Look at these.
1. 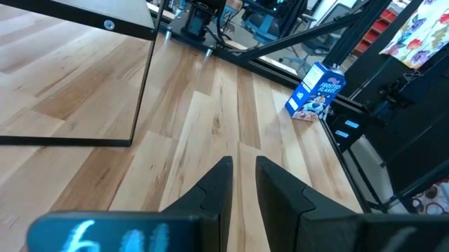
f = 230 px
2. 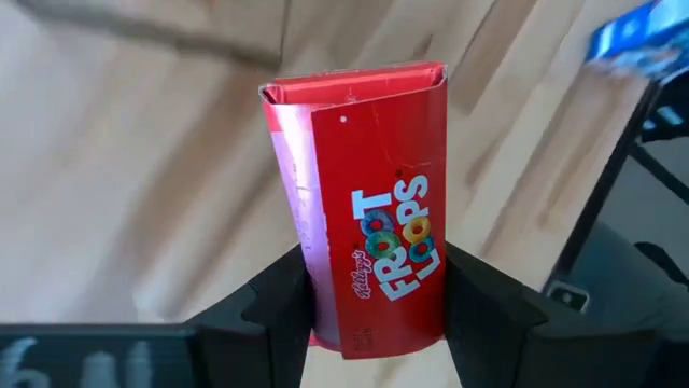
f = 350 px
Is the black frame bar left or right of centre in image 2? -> right
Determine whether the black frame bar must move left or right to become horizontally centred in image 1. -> right
